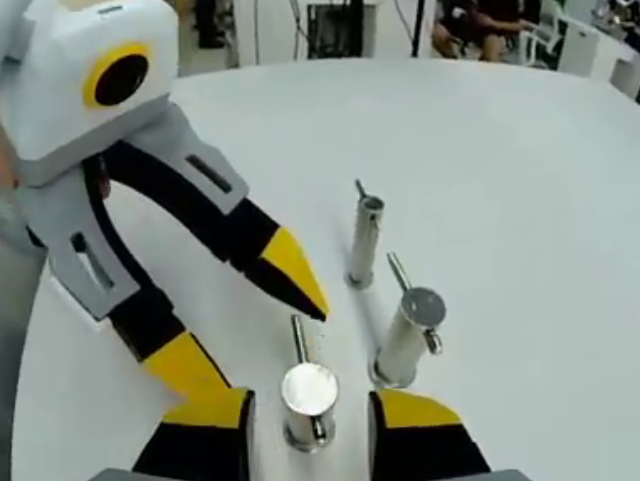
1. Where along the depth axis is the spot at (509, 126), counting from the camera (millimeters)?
396 mm
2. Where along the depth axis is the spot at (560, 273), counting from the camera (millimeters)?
234 mm
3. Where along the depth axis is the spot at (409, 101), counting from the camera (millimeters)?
421 mm
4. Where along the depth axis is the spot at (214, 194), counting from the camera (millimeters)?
155 mm
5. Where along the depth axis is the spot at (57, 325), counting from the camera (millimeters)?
189 mm
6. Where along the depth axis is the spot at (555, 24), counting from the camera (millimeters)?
2447 mm
